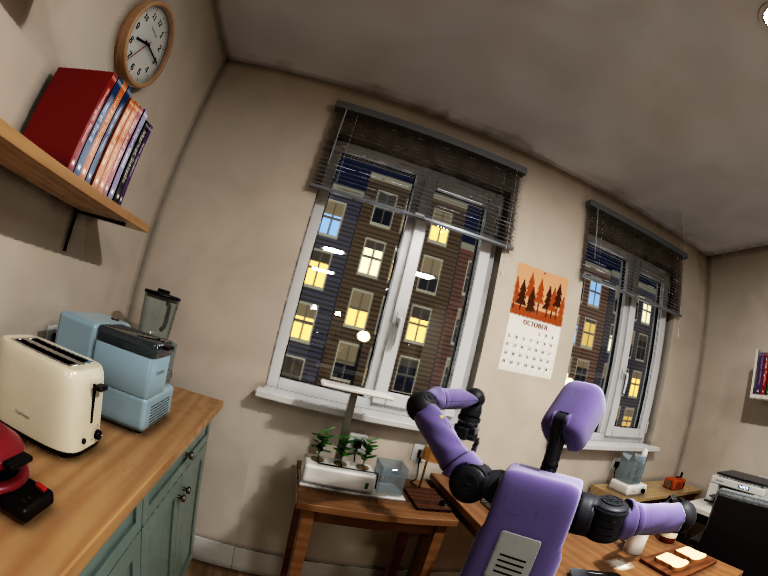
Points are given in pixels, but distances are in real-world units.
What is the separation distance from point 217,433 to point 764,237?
3477mm

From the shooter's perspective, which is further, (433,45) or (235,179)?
(235,179)

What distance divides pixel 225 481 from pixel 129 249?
1094mm

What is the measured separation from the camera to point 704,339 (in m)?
2.186

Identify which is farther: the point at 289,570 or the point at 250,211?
the point at 250,211

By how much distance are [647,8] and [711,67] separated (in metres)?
0.367

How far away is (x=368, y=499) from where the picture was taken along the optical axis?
1.291 metres

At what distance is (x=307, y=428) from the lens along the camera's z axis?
5.187 feet

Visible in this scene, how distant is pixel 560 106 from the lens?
4.819 feet

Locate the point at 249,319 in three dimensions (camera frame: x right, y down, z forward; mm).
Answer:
(-577, 135, 1571)

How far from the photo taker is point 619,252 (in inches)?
83.48

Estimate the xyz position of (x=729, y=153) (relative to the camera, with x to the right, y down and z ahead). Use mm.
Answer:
(1651, -643, 1220)

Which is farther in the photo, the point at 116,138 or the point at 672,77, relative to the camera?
the point at 672,77

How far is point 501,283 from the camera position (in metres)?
1.836

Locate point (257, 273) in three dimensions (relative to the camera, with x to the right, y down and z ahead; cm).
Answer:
(-54.7, -6.3, 159.5)

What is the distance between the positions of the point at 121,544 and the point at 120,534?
2.3 centimetres

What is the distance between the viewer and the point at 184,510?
3.700ft

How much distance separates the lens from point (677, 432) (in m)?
2.079

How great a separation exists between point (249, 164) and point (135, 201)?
0.556 meters

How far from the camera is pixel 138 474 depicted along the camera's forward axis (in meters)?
0.614

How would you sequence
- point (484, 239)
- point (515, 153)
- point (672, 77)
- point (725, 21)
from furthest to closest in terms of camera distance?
point (515, 153), point (484, 239), point (672, 77), point (725, 21)

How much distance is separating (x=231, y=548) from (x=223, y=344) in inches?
39.44

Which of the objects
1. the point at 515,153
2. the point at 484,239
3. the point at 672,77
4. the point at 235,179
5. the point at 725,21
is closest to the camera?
the point at 725,21
